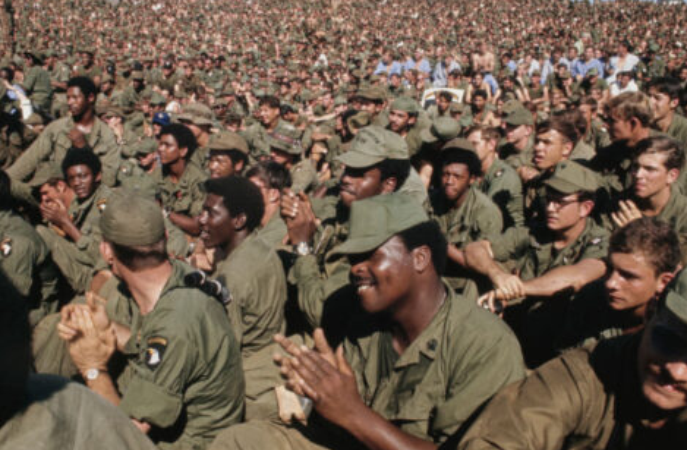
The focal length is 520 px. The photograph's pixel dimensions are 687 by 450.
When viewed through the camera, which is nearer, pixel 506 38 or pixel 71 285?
pixel 71 285

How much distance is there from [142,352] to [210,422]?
26.3 inches

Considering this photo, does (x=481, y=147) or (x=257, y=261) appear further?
(x=481, y=147)

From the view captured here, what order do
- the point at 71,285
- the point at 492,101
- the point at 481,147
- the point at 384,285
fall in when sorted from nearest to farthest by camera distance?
the point at 384,285, the point at 71,285, the point at 481,147, the point at 492,101

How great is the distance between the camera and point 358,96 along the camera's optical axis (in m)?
11.1

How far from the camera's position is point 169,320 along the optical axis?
8.81 feet

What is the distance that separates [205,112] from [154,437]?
6.53m

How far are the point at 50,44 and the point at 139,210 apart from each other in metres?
31.3

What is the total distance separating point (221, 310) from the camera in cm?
306

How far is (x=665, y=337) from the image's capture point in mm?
1984

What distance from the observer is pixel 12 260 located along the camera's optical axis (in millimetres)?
4145

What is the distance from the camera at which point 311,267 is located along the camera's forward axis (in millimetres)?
4212

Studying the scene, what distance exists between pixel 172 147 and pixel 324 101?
349 inches

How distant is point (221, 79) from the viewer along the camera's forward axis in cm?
2030

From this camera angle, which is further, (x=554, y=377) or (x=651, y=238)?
(x=651, y=238)

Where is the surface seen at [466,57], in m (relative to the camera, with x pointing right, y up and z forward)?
(6.55, 8.90, 28.12)

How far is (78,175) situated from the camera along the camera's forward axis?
5.52 m

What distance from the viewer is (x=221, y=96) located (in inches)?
539

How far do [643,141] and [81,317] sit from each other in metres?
4.30

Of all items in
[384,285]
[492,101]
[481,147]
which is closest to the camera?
[384,285]

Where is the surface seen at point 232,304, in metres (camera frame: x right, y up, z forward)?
(-0.78, -0.55, 3.65)

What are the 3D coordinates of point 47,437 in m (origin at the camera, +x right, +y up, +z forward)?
(-0.73, -0.53, 1.28)

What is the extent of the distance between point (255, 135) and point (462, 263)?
6282mm
